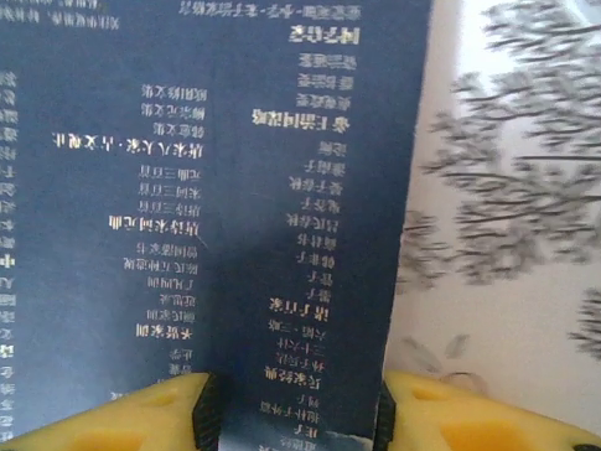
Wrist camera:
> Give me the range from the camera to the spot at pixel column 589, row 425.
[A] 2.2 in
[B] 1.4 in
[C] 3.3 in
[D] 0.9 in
C
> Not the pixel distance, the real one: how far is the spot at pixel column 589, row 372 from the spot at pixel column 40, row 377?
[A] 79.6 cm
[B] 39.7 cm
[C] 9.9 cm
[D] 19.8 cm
C
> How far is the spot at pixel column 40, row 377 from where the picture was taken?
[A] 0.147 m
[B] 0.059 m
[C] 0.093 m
C
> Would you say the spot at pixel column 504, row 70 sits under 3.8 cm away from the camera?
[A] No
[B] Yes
A
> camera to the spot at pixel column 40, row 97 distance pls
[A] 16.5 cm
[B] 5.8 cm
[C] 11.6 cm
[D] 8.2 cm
D
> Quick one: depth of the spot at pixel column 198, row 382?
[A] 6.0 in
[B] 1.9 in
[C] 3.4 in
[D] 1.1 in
C
